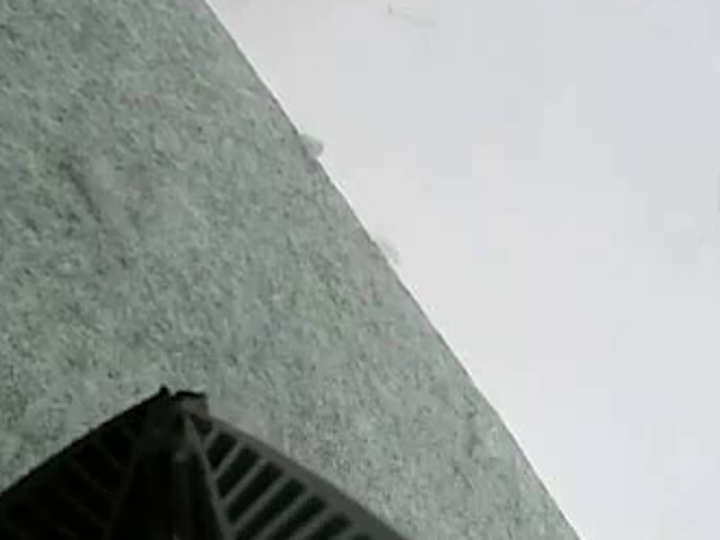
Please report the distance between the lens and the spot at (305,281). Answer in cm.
About 39.5 centimeters.
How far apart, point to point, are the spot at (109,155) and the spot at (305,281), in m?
Roughly 0.106 meters in a straight line.
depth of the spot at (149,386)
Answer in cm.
It's about 28.3 centimeters away.
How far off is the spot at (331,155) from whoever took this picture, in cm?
47.3 centimeters, roughly.
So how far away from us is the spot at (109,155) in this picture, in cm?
32.0 centimeters from the camera.
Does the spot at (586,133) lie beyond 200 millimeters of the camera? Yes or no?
Yes.
